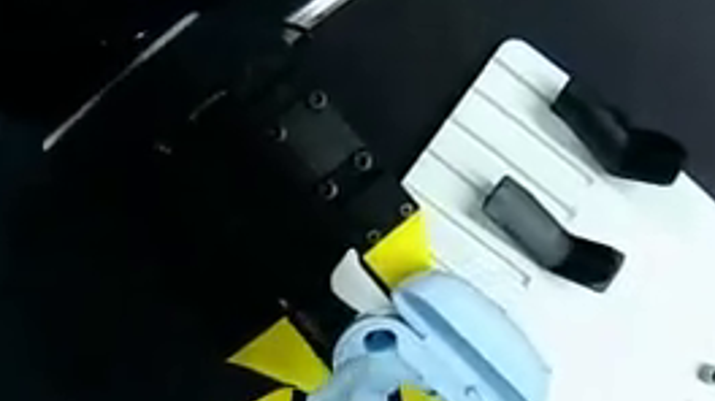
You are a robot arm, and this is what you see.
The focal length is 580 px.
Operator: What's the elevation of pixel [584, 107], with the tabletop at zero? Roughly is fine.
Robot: approx. 3 centimeters
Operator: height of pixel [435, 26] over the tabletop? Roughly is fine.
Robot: approx. 0 centimeters
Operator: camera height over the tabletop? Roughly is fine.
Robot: approx. 27 centimeters
